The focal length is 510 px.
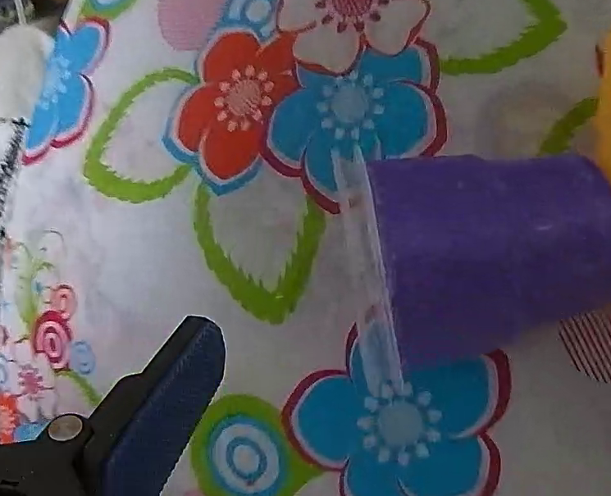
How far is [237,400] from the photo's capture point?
204mm

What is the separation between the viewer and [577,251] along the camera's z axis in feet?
0.409

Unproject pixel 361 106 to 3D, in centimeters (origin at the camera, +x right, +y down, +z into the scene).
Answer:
(2.2, -5.8, 19.9)

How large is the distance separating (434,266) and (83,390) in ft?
0.622

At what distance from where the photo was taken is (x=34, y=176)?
9.66 inches

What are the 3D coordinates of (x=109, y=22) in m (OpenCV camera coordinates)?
(-0.113, -0.115, 0.242)

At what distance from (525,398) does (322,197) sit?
0.366ft

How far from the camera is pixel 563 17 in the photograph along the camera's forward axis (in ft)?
0.586

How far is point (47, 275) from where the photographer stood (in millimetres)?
236

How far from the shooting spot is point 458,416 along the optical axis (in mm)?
179

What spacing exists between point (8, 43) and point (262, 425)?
492mm

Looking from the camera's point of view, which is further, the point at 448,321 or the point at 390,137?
the point at 390,137

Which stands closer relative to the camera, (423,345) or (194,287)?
(423,345)

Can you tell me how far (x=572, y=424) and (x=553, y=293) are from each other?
0.076 metres

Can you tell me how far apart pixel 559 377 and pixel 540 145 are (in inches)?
3.62

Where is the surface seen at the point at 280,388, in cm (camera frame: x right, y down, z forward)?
(-1.2, 5.6, 19.9)

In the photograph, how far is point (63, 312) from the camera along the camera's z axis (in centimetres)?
23.1

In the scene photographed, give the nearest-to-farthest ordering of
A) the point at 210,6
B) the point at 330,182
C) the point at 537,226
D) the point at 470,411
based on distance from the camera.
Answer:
the point at 537,226
the point at 470,411
the point at 330,182
the point at 210,6

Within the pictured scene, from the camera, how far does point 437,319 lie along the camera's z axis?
0.412ft

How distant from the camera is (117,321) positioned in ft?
0.729

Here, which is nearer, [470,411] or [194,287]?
[470,411]

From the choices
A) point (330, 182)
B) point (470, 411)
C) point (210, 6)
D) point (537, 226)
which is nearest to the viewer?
point (537, 226)
